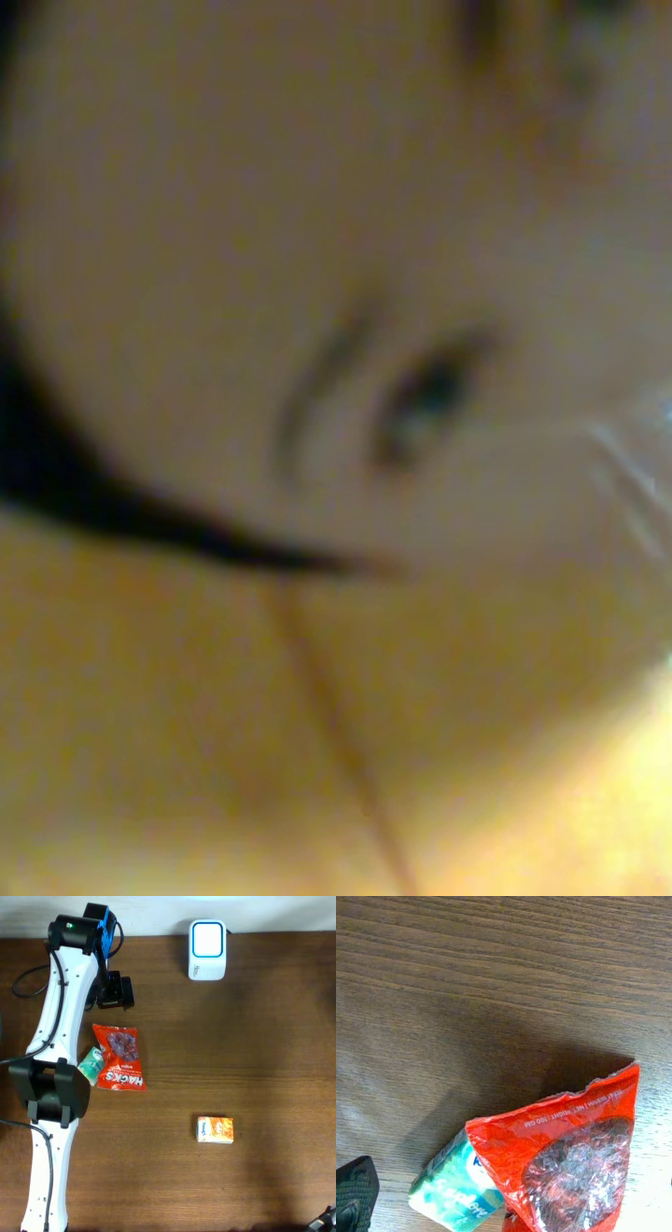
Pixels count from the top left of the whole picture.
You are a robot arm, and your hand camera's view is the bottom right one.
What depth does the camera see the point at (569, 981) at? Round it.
17 cm
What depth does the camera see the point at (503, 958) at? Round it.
17 cm
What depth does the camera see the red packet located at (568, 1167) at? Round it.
16 cm
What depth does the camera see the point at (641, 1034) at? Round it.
18 cm
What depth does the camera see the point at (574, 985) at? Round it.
17 cm
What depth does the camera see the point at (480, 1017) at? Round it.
18 cm
